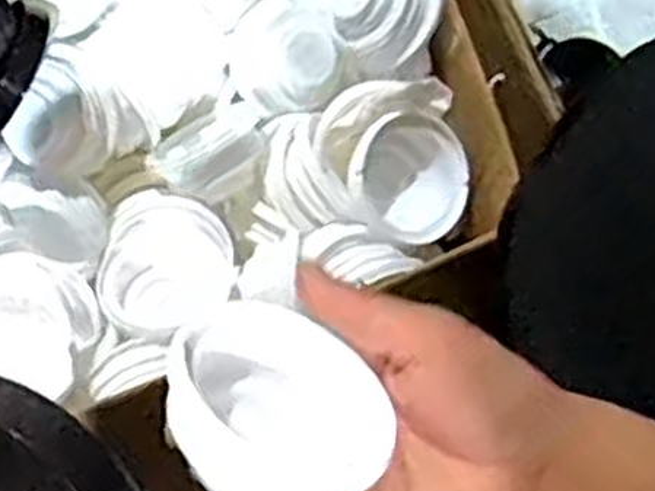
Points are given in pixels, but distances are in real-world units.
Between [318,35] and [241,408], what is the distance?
403 millimetres

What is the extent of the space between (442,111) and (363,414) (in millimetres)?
356

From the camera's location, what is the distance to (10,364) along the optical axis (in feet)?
1.961

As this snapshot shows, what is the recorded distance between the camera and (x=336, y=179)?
26.90 inches

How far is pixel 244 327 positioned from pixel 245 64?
381 mm

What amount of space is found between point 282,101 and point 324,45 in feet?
0.151

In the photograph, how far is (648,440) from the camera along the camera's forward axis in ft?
1.279

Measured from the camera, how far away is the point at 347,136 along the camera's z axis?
691mm

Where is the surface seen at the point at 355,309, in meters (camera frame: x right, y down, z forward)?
(0.009, 0.023, 0.373)

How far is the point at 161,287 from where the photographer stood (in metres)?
0.672

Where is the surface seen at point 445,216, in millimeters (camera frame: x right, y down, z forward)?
(76, -18, 695)

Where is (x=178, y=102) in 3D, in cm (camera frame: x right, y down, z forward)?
(-10.1, -9.5, 71.7)

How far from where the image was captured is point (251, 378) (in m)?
0.386

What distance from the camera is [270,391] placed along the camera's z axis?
1.269 ft

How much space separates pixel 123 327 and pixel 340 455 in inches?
12.62

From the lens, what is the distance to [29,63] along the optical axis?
0.629 meters

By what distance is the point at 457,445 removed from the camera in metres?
0.366
